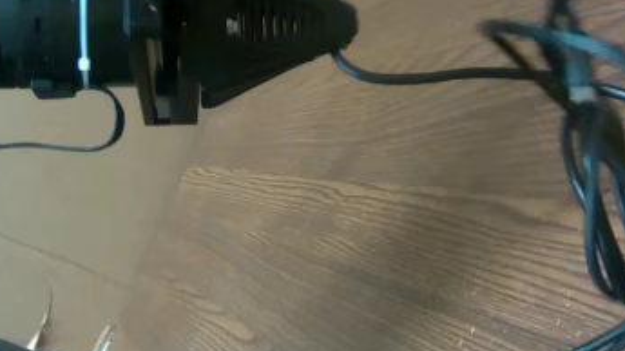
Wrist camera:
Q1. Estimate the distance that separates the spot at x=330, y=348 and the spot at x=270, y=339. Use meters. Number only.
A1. 0.096

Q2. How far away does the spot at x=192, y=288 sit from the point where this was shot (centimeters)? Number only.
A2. 74.2

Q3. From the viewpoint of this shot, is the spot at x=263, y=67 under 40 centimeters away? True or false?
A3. true

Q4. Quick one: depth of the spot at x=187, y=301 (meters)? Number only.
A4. 0.736

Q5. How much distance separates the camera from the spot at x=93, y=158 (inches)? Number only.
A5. 36.4

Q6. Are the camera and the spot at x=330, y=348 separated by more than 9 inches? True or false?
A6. true

